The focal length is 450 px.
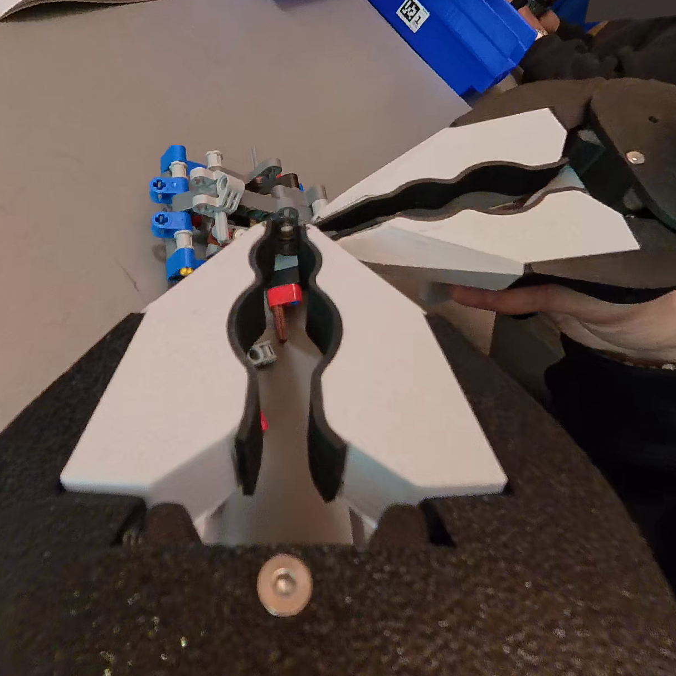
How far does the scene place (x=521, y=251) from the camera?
14.7 cm

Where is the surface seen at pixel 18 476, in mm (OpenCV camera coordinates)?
(-47, 19, 63)

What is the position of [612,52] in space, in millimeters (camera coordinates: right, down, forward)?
(512, -551, 847)

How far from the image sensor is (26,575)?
55 mm

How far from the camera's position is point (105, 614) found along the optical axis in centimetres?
5.0

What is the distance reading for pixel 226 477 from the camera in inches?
2.84

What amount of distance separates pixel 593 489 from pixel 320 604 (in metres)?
0.043

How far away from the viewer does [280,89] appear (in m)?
0.294

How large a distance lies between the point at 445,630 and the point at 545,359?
0.340 meters

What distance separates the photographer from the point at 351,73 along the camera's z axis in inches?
14.87

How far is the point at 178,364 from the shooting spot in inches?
3.24

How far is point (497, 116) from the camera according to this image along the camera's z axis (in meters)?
0.165

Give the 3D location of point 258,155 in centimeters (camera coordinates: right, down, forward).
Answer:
(-4.8, -10.8, 24.5)

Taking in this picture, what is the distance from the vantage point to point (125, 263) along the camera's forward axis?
0.166m
